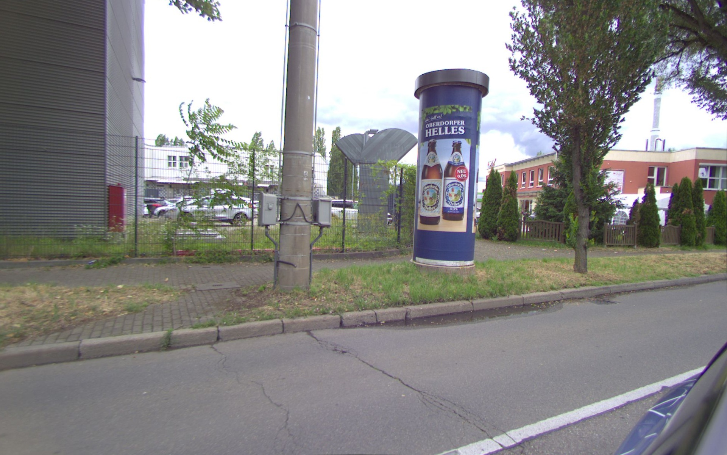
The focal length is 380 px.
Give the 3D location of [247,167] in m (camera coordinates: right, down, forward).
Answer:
(-2.68, -1.30, 9.11)

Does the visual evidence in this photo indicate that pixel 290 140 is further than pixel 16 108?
No

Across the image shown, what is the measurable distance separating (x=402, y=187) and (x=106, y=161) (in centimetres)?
852

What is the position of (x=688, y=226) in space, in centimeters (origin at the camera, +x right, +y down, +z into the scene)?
(1669, 16, 1900)

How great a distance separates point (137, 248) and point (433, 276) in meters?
6.84

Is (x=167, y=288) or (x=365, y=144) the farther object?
(x=365, y=144)

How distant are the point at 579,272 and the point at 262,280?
705cm

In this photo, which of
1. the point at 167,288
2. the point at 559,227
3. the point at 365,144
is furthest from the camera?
the point at 559,227

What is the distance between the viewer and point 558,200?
743 inches

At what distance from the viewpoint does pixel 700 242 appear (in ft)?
63.8

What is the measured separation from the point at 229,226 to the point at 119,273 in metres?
2.90

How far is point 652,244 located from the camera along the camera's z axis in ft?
59.9

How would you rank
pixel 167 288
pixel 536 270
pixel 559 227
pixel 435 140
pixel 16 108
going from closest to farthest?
pixel 167 288 < pixel 435 140 < pixel 536 270 < pixel 16 108 < pixel 559 227

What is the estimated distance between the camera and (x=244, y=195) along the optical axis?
30.1 ft

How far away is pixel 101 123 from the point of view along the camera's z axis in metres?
10.1

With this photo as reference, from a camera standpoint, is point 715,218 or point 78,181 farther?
point 715,218

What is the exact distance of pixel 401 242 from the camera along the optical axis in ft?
40.5

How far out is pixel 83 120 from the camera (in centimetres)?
999

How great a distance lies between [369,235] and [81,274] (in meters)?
7.23

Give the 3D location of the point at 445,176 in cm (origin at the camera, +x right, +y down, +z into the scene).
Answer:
(182, -93, 783)

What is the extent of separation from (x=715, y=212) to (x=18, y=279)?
29962mm

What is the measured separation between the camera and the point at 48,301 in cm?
493

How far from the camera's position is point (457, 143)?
777 centimetres
